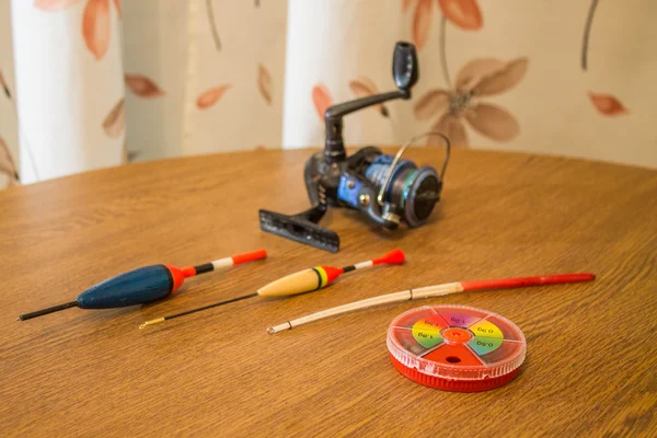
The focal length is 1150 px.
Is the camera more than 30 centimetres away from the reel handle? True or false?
True.
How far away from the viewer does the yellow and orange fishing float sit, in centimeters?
Approx. 56.5 centimetres.
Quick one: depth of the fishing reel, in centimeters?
Approx. 65.4 centimetres.
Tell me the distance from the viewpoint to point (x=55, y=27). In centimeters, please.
Approx. 82.3 centimetres.
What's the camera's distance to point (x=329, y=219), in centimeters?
Approx. 67.2 centimetres.
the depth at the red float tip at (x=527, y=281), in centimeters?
Approx. 57.7 centimetres.
